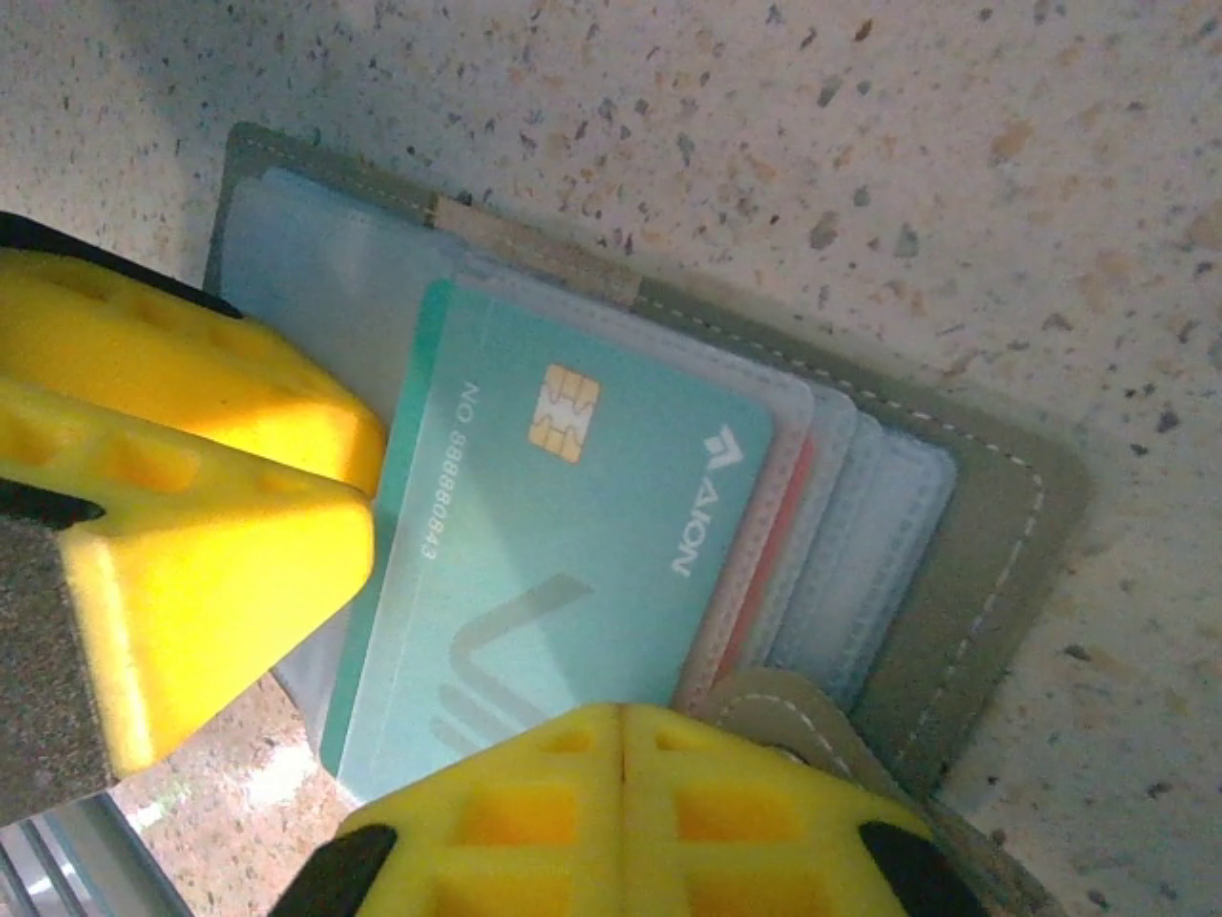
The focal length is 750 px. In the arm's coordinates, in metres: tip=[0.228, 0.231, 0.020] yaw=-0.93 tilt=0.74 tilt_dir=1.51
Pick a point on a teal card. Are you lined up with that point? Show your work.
Teal card: at (575, 554)
Spot straight below the gripper: (677, 715)
Gap right in the image ≈ -0.007 m
Gap up in the image ≈ 0.024 m
Image right, in the arm's axes = (cos(yaw), sin(yaw)) = (cos(-0.93), sin(-0.93)) = (0.598, -0.802)
Image up, in the arm's axes = (-sin(yaw), cos(yaw)) = (0.802, 0.598)
Move = gap right * image right + gap up * image up = -0.007 * (0.598, -0.802) + 0.024 * (0.802, 0.598) = (0.015, 0.020) m
Target = tip + move = (0.228, 0.231) + (0.015, 0.020) = (0.243, 0.251) m
Distance to move = sqrt(0.015^2 + 0.020^2) = 0.025 m
Lined up (within 0.02 m)? 0.025 >= 0.02, so no
